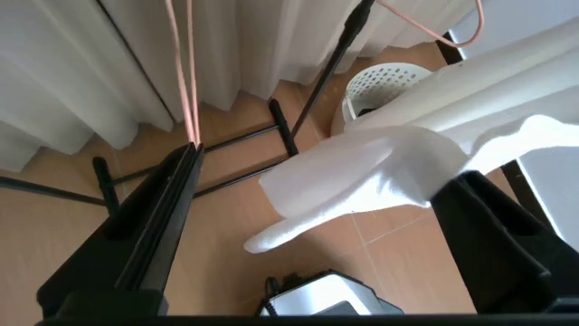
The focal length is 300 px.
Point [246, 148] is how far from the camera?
1277 mm
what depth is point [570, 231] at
1276 mm
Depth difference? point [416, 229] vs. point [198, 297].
206 mm
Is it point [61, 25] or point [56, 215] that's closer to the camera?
point [61, 25]
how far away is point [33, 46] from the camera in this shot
607 mm
